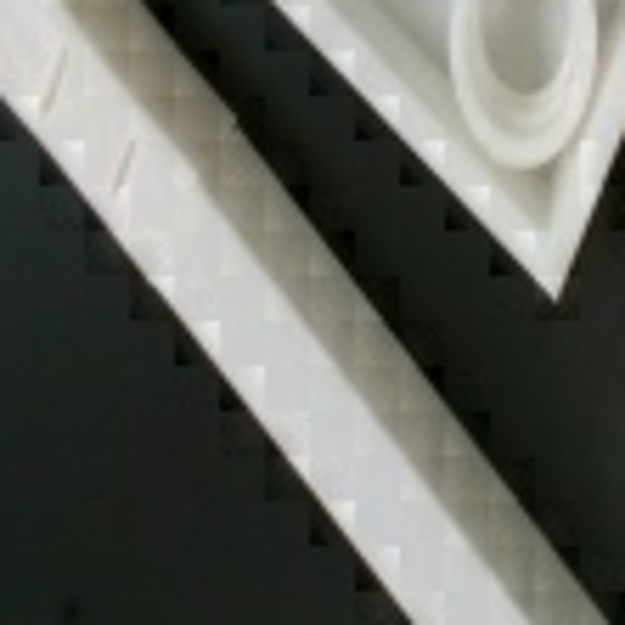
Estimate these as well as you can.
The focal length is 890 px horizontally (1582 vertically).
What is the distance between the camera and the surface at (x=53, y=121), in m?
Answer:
0.226 metres
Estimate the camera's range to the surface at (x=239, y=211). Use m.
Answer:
0.225 metres
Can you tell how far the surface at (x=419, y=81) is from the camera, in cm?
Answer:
20.9 centimetres
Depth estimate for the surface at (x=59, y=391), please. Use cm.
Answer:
27.5 centimetres
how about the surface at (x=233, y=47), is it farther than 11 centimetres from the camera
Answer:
yes
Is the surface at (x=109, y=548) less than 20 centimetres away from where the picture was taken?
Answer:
no
